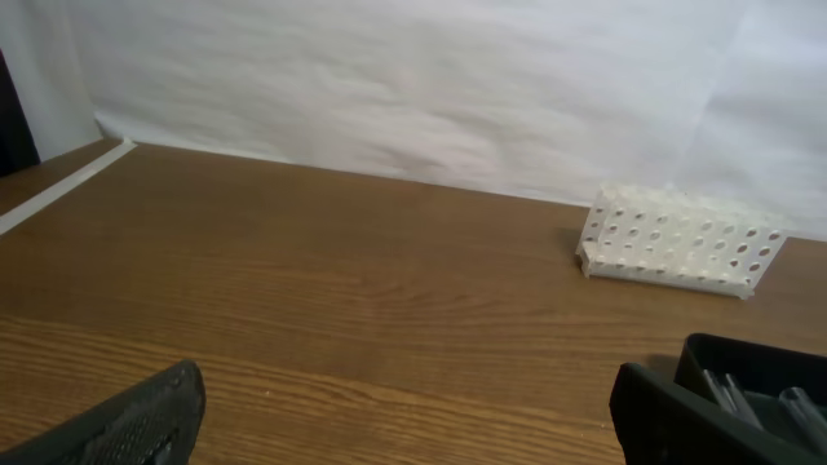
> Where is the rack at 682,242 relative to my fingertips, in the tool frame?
0.269 m right, 0.127 m down, 0.330 m forward
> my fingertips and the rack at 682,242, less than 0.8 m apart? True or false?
true
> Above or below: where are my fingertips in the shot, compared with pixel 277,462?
above
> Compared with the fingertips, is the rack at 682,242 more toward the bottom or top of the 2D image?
top
